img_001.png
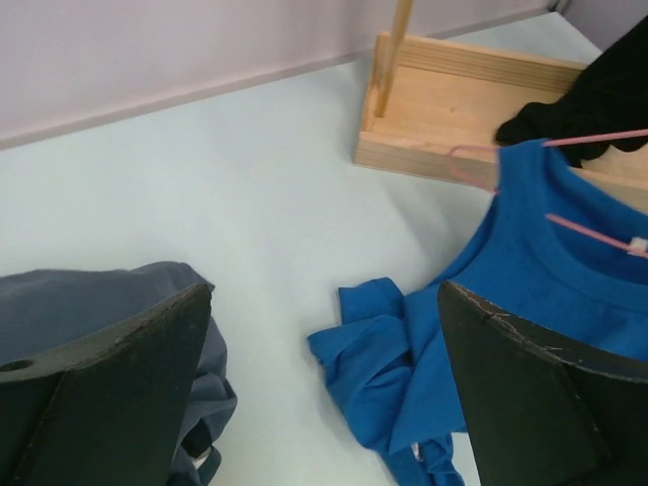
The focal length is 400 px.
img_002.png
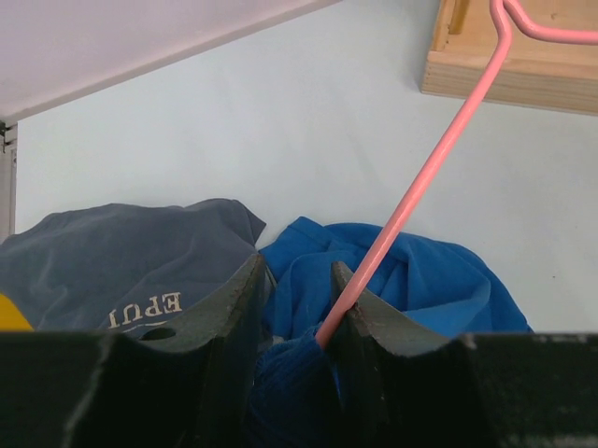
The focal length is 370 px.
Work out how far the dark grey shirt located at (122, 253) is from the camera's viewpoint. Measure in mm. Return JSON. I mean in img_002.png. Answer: {"answer_mm": 357}
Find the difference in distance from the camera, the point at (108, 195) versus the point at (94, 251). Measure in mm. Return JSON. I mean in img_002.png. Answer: {"answer_mm": 113}
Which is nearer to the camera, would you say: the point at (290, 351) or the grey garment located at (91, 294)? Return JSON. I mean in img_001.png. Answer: {"answer": "grey garment located at (91, 294)"}
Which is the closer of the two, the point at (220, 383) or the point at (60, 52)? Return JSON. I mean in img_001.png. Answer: {"answer": "point at (220, 383)"}
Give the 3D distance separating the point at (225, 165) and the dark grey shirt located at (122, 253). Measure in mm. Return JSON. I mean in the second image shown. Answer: {"answer_mm": 167}
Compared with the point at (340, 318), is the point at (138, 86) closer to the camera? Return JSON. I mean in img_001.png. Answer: {"answer": false}
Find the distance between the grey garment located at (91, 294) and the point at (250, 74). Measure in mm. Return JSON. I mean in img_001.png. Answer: {"answer_mm": 428}
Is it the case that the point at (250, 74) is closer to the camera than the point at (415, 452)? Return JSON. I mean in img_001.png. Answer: {"answer": false}
